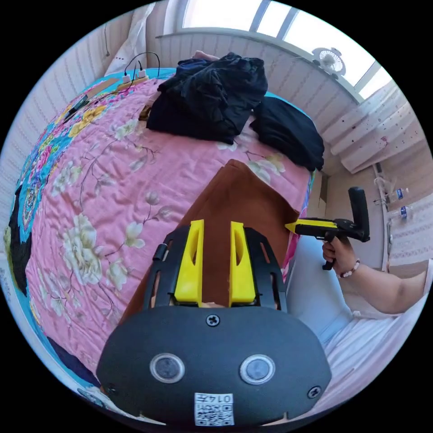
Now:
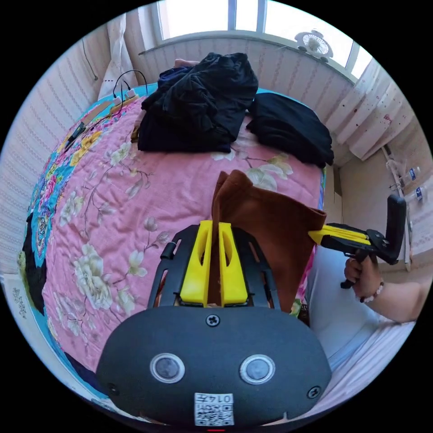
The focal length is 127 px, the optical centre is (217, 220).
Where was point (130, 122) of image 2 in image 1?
[138, 100]
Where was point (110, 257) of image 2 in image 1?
[105, 228]
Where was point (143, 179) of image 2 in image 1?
[148, 155]
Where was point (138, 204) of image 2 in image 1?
[142, 178]
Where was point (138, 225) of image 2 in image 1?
[139, 198]
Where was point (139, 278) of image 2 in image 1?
[135, 249]
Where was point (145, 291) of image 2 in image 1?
[140, 263]
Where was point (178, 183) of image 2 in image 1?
[184, 163]
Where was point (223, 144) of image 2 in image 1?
[227, 135]
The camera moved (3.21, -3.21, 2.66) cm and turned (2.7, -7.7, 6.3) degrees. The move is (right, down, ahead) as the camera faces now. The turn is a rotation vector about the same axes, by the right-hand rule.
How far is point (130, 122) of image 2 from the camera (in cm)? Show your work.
Same point in image 1: (138, 100)
Lens distortion: too large to triangulate
Depth by eye ≈ 36.6 cm
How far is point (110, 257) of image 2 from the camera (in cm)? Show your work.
Same point in image 1: (105, 228)
Lens distortion: too large to triangulate
Depth by eye ≈ 23.6 cm
